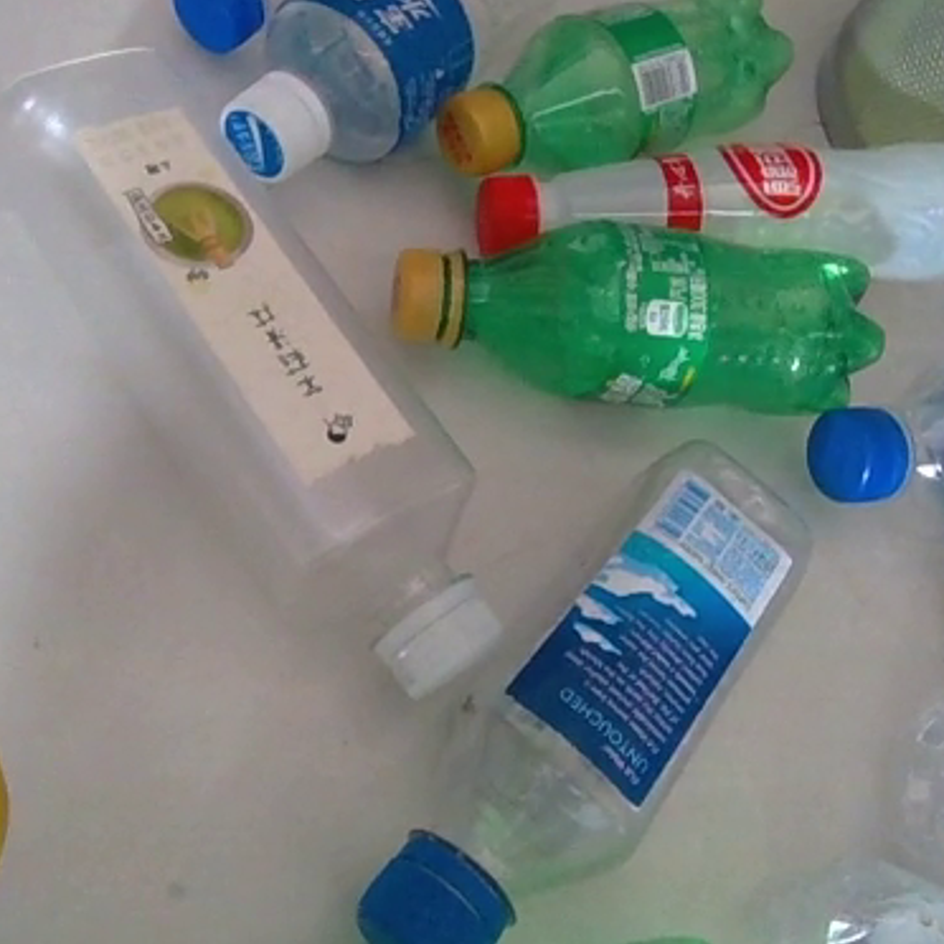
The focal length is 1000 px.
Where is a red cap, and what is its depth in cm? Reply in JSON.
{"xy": [511, 204], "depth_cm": 34.8}
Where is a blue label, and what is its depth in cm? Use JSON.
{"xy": [635, 661], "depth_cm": 24.4}
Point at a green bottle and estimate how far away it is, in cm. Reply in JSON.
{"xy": [622, 313], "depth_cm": 30.4}
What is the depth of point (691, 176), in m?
0.358
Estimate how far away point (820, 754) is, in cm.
30.7
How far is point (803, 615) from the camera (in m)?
0.331
